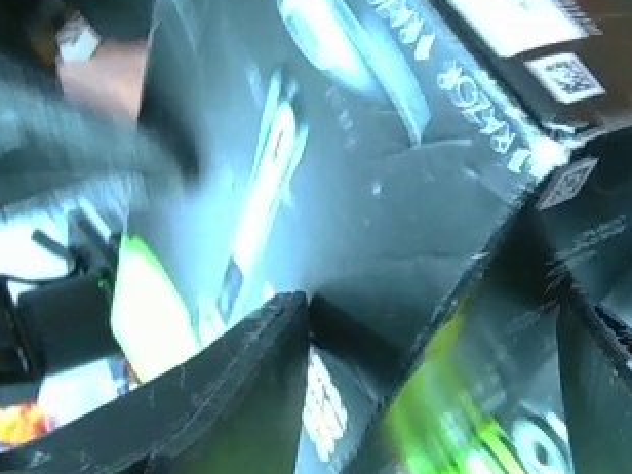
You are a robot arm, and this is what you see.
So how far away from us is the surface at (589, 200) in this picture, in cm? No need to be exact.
10 cm
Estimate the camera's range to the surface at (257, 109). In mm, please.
141 mm
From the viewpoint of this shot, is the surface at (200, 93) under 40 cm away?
Yes
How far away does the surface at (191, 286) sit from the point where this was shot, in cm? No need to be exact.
18 cm
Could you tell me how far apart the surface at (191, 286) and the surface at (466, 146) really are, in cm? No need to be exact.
10 cm
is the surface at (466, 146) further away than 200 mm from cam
No
